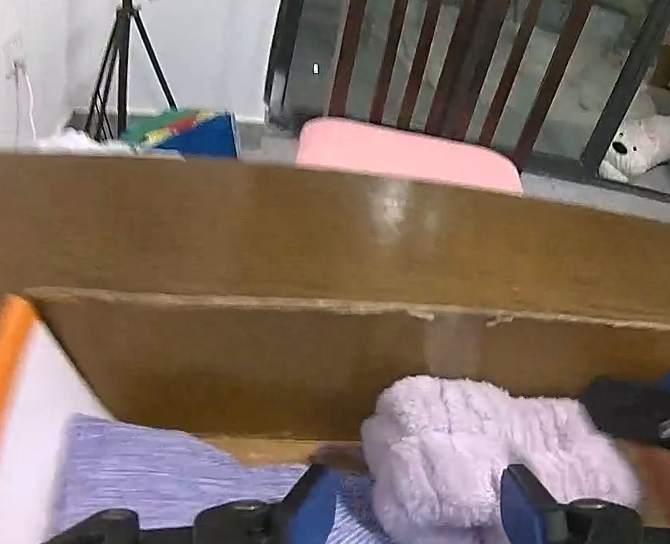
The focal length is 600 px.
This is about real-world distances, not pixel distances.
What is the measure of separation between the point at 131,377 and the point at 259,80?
1.561 metres

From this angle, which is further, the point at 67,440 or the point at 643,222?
the point at 643,222

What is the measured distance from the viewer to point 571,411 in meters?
0.213

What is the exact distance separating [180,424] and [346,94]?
0.811 metres

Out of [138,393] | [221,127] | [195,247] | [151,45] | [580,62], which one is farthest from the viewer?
[580,62]

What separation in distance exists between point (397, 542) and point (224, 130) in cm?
124.9

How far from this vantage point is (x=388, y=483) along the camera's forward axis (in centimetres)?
17.5

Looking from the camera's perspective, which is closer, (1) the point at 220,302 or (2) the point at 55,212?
(1) the point at 220,302

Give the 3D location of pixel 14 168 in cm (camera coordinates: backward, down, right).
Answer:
(-32.8, -6.7, -19.7)

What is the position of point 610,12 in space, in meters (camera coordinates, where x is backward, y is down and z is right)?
(-1.658, -0.859, 0.844)

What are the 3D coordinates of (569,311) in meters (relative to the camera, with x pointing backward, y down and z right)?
(-0.316, 0.021, 0.129)

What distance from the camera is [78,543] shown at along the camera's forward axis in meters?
0.084

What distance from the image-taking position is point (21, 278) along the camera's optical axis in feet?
0.871

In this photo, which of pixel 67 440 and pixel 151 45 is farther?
pixel 151 45

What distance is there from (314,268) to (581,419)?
0.150 m

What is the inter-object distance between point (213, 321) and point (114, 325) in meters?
0.033

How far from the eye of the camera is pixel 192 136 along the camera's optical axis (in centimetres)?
126.7

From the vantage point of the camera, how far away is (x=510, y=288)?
32.0 cm

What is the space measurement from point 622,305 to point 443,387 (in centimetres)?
18.9

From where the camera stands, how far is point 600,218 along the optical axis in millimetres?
400

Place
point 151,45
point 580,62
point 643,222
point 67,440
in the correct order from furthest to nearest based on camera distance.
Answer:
point 580,62 > point 151,45 > point 643,222 > point 67,440

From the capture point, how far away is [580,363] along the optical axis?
0.223 m

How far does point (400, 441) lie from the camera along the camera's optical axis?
0.594 ft
